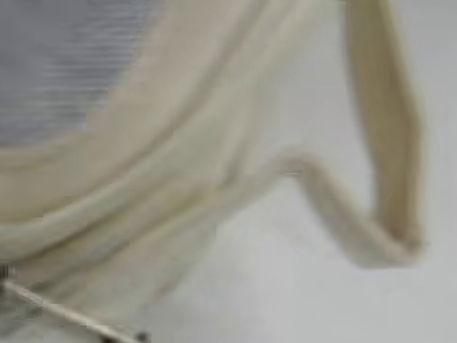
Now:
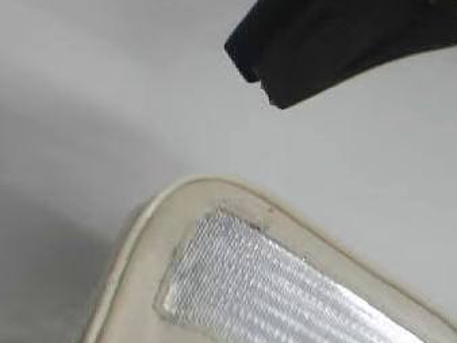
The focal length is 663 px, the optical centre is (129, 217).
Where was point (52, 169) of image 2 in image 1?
out of view
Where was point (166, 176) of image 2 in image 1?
out of view
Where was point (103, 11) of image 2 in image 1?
out of view
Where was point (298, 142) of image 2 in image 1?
out of view
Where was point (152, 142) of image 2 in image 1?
out of view
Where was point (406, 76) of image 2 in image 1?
out of view
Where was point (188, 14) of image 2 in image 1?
out of view
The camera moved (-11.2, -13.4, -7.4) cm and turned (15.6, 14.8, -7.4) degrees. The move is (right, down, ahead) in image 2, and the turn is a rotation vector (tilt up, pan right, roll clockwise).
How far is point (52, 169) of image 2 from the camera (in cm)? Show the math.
In image 1: out of view, so can't triangulate
Depth by eye ≈ 36.6 cm
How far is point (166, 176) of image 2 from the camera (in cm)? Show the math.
In image 1: out of view, so can't triangulate
Depth by eye ≈ 38.1 cm
